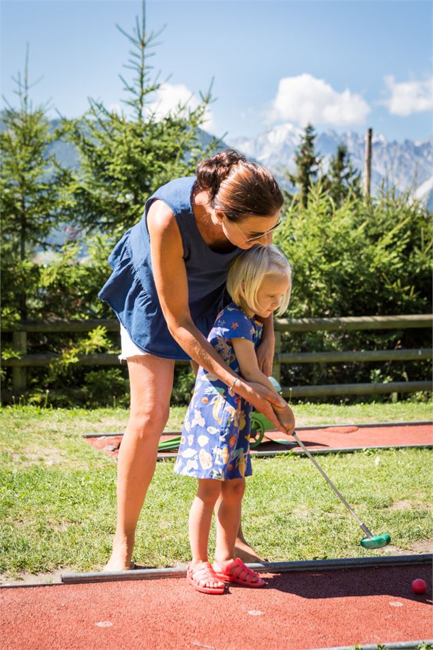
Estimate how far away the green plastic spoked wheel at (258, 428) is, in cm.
528.1
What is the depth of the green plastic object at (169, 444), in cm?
519.1
